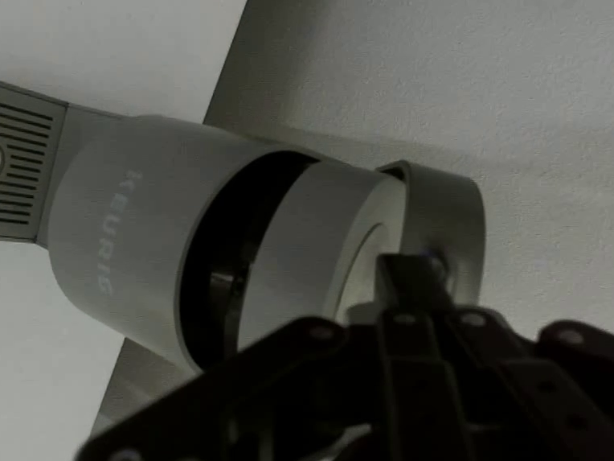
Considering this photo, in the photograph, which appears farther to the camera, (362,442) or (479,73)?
(479,73)

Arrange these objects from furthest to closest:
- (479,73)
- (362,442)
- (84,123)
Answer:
1. (479,73)
2. (84,123)
3. (362,442)

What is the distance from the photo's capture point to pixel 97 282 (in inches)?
9.68

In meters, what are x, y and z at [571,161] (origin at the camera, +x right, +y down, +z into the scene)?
(0.280, -0.073, 0.627)

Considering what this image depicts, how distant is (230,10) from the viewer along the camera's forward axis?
0.57 m

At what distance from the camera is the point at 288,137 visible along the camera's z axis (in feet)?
2.74

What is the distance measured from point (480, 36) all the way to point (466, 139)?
12.9 centimetres

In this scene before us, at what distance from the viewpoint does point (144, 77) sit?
511 mm

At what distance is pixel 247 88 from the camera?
2.935 feet

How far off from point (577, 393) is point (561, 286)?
1.836 ft

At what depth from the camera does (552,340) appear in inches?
4.75

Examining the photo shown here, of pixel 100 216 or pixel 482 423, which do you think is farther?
pixel 100 216

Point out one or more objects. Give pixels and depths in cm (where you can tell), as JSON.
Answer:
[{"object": "lid", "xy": [316, 233], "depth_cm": 20.6}, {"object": "handle", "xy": [452, 216]}]

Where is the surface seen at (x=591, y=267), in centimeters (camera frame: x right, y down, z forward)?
(28.6, 3.7, 59.8)

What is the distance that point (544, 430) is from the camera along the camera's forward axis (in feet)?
0.29

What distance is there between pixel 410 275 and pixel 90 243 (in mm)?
147

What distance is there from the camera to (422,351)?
0.375 feet

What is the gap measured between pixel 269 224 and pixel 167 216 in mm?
40
